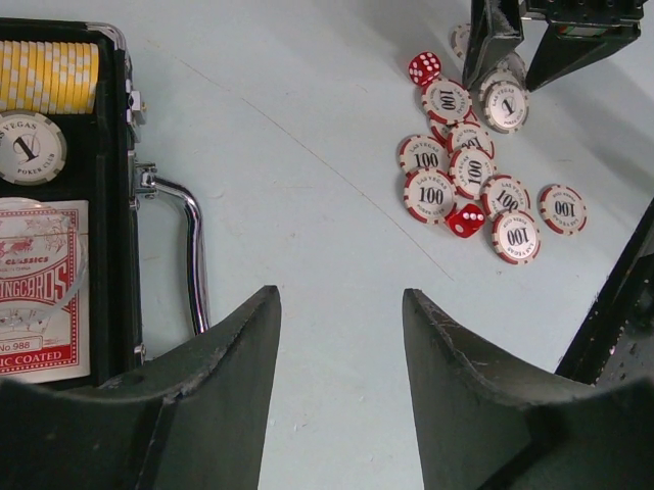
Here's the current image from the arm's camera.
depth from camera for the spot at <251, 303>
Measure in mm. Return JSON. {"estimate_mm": 127}
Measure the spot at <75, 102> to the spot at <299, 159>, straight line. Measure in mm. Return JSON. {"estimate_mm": 131}
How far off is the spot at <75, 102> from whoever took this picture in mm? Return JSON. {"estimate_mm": 239}
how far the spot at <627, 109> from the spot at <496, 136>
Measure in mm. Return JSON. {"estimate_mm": 144}
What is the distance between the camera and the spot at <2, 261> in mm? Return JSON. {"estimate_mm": 215}
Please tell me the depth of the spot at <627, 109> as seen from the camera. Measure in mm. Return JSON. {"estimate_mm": 374}
